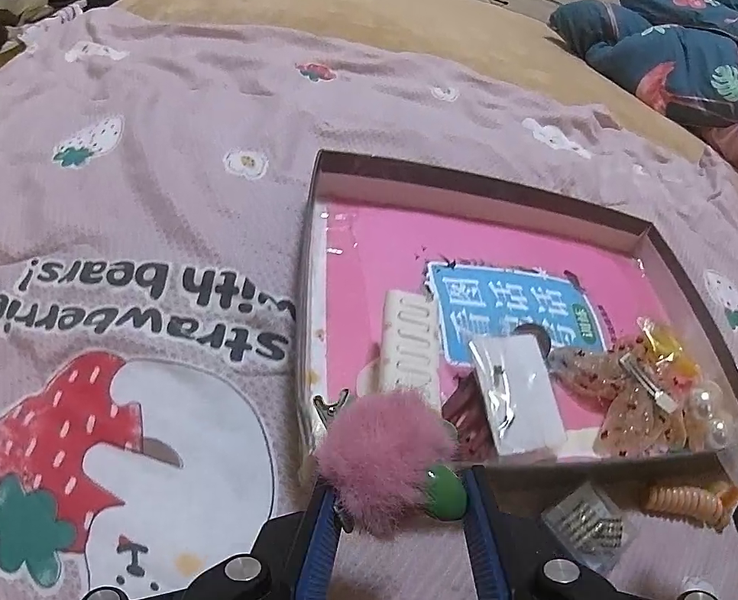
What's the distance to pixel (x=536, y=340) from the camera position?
249 mm.

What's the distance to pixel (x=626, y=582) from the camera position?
182 mm.

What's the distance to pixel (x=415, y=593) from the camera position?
167 mm.

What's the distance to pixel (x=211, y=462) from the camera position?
194 mm.

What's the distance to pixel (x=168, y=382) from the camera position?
214 mm.

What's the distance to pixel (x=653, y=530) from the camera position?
206 mm.

